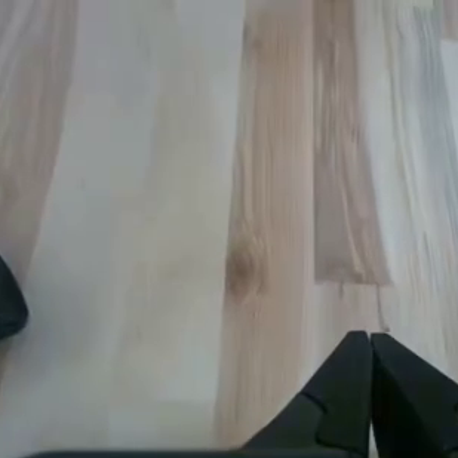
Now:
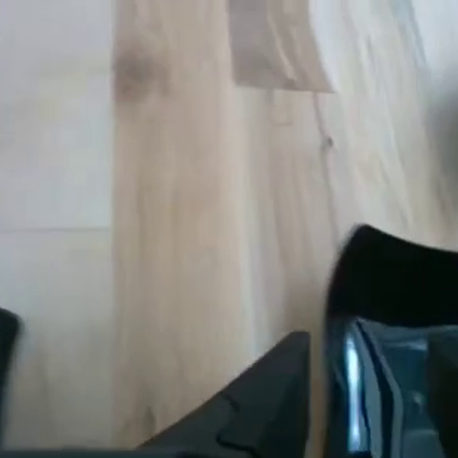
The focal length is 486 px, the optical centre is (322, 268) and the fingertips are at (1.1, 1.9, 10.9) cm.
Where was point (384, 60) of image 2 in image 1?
[437, 253]
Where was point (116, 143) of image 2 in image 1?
[223, 330]
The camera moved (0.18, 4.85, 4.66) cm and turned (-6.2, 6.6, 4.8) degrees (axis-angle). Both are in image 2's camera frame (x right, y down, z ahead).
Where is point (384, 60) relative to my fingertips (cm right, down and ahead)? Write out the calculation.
Match in image 1: (437, 253)
Lens distortion: small
Without the rotation = (437, 253) rotated by (6.2, -6.6, -4.8) degrees = (376, 194)
Disparity in y = 194 - 60 = 134 px
Pixels from centre = 194 - 268 = -74 px
Depth = (focal length * move down - pixels from centre * move ahead) / disparity = (486 * 4.85 - (-74) * 4.66) / 134 = (2357.1 - (-344.84)) / 134 = 2701.94 / 134 = 20.2 cm
Right of the camera = (x - centre x) * depth / focal length = (384 - 322) * 20.2 / 486 = 2.6 cm
Down from the camera = (y - centre y) * depth / focal length = (60 - 268) * 20.2 / 486 = -8.6 cm
Offset = (right, down, depth) - fingertips = (2.6, -8.6, 20.2) - (1.1, 1.9, 10.9) = (1.5, -10.5, 9.3) cm
Between the fingers? no
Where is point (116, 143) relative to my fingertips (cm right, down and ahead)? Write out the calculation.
Match in image 1: (223, 330)
Lens distortion: small
Without the rotation = (223, 330) rotated by (6.2, -6.6, -4.8) degrees = (168, 289)
Disparity in y = 289 - 143 = 146 px
Pixels from centre = 289 - 268 = 21 px
Depth = (focal length * move down - pixels from centre * move ahead) / disparity = (486 * 4.85 - 21 * 4.66) / 146 = (2357.1 - 97.86) / 146 = 2259.24 / 146 = 15.5 cm
Right of the camera = (x - centre x) * depth / focal length = (116 - 322) * 15.5 / 486 = -6.6 cm
Down from the camera = (y - centre y) * depth / focal length = (143 - 268) * 15.5 / 486 = -4.0 cm
Offset = (right, down, depth) - fingertips = (-6.6, -4.0, 15.5) - (1.1, 1.9, 10.9) = (-7.7, -5.9, 4.6) cm
Between the fingers? no
